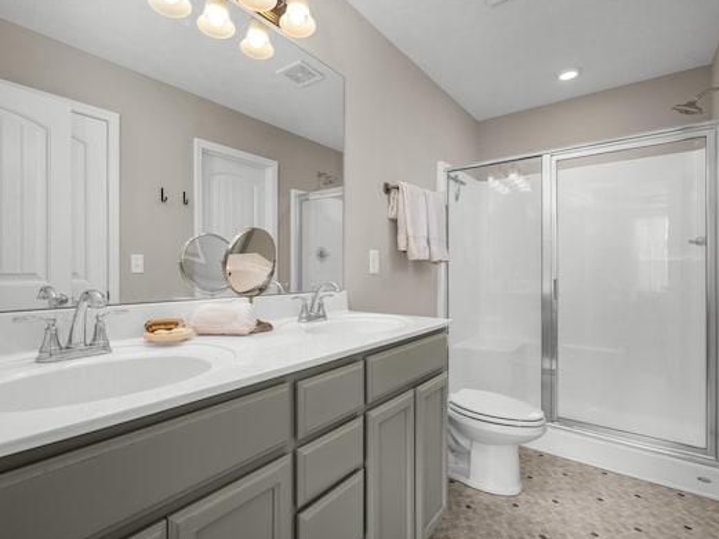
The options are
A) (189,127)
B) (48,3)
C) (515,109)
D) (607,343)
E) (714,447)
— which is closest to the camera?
(48,3)

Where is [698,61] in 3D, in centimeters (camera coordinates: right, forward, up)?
(209, 261, 129)

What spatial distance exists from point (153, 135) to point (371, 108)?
125 centimetres

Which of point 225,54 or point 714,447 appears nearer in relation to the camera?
point 225,54

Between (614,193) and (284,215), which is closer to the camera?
(284,215)

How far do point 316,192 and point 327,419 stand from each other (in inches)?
43.7

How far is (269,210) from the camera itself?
1.59m

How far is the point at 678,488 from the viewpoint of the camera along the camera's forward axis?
2.07 meters

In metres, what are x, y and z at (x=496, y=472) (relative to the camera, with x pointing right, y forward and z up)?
(0.66, 1.94, -0.99)

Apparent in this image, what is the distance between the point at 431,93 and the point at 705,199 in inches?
65.3

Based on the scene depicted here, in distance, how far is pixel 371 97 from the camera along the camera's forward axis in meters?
2.13

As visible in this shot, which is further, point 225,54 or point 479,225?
point 479,225

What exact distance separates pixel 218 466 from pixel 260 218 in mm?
1032

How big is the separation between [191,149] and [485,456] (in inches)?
74.8

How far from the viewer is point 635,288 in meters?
2.44

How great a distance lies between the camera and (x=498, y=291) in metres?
2.80

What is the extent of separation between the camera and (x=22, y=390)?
739mm

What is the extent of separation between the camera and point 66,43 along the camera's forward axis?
1.00 metres

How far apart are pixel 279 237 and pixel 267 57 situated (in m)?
0.73

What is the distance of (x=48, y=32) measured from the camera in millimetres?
960

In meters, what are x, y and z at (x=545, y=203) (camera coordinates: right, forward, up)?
(1.19, 2.62, 0.42)

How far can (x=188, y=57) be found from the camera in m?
1.30

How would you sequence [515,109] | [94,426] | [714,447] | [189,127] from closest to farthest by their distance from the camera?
[94,426] < [189,127] < [714,447] < [515,109]
